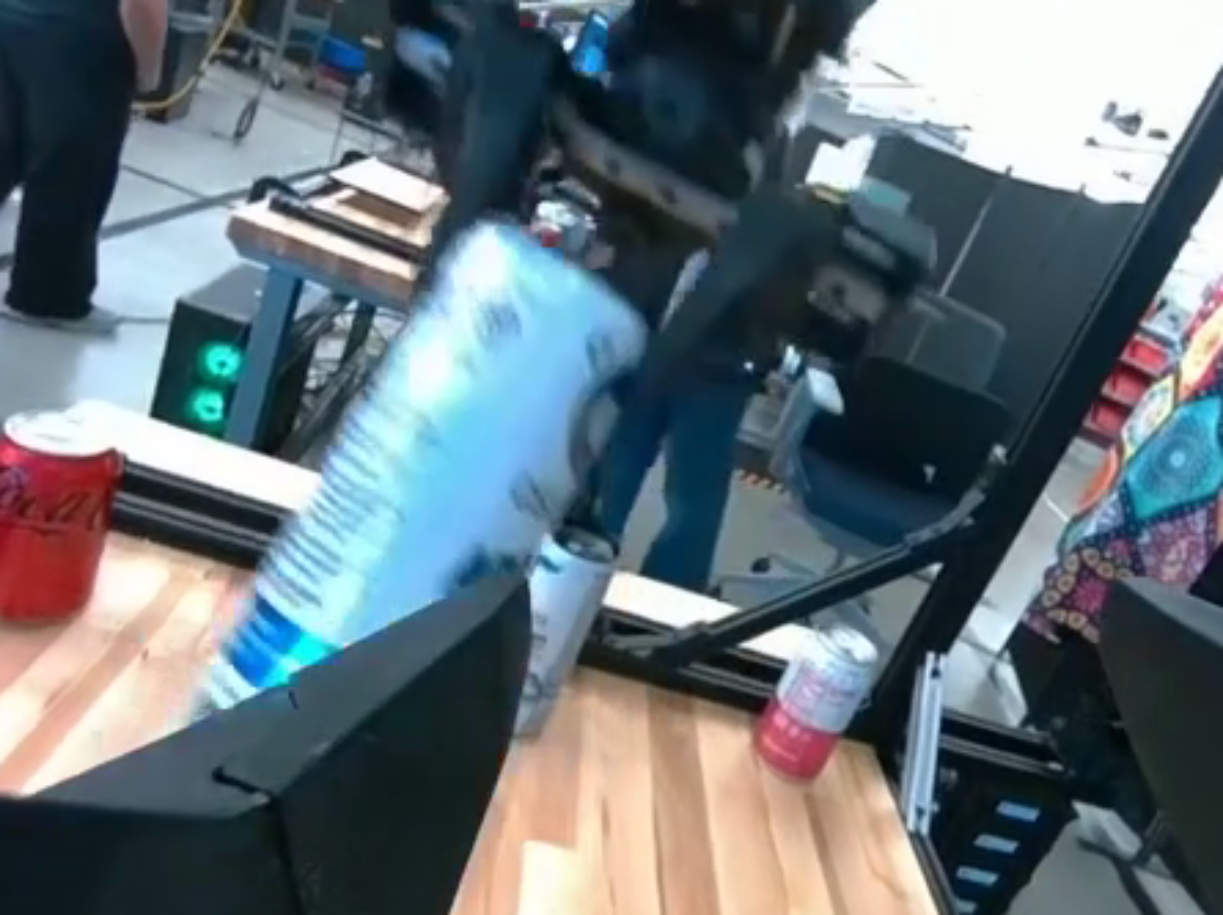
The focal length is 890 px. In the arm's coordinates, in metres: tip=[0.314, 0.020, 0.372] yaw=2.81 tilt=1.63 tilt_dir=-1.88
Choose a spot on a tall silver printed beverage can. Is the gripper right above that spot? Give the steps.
Tall silver printed beverage can: at (474, 432)
Going straight down, the gripper lands: below the image
Offset right in the image: about -0.067 m
Offset up in the image: about 0.103 m
Image right, in the arm's axes = (cos(yaw), sin(yaw)) = (cos(2.81), sin(2.81)) = (-0.946, 0.326)
Image up, in the arm's axes = (-sin(yaw), cos(yaw)) = (-0.326, -0.946)
Move = offset right * image right + offset up * image up = -0.067 * (-0.946, 0.326) + 0.103 * (-0.326, -0.946) = (0.030, -0.119) m
Target = tip + move = (0.314, 0.020) + (0.030, -0.119) = (0.344, -0.099) m
Distance to move = sqrt(0.030^2 + (-0.119)^2) = 0.123 m
Lined up (within 0.02 m)? 0.123 >= 0.02, so no
